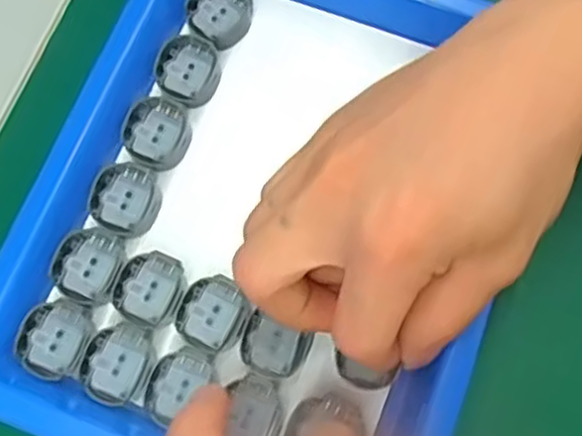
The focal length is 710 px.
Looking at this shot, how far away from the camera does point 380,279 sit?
8.01 inches

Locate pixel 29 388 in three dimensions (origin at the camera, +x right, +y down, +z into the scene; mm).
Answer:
(-94, 61, 260)

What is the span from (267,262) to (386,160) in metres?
0.05

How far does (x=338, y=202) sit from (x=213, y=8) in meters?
0.14

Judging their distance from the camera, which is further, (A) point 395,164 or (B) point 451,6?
(B) point 451,6

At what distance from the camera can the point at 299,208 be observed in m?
0.22

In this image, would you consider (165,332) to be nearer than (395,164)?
No

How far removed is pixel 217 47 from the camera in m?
0.31

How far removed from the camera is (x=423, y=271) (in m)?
0.20

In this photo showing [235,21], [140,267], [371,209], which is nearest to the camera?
[371,209]

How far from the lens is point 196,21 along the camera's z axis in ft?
1.00

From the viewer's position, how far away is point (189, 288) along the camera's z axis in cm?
27.6

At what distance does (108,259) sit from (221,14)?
0.12 meters

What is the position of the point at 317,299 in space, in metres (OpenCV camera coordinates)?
(0.009, 0.028, 0.247)

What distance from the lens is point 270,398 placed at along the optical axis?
0.26m

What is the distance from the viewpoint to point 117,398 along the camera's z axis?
266mm

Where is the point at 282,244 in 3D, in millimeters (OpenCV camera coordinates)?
(-3, 8, 222)

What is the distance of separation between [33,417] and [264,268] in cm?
9.9

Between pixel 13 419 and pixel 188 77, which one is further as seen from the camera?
pixel 188 77

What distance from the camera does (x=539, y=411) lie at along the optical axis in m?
0.28

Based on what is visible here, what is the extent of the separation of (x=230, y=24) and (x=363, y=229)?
5.71 inches

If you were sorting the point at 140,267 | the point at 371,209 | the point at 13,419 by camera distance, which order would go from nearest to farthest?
the point at 371,209 → the point at 13,419 → the point at 140,267
